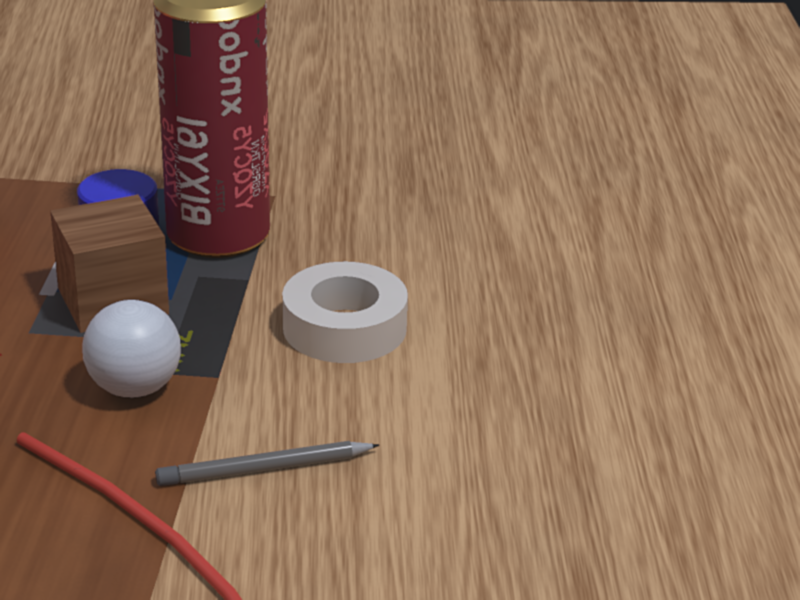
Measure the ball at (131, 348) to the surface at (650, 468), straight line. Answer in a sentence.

I get 22.7 centimeters.

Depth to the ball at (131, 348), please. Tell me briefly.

Close to 73.1 centimeters.

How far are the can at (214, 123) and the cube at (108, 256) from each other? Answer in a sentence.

The distance is about 8.4 centimeters.

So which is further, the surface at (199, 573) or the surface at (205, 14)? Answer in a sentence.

It would be the surface at (205, 14).

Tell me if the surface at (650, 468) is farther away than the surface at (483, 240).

No.

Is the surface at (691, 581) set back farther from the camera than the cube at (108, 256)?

No.

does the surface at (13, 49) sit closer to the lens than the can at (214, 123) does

No.

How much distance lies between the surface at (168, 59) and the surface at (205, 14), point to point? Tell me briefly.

Around 3.2 centimeters, point to point.

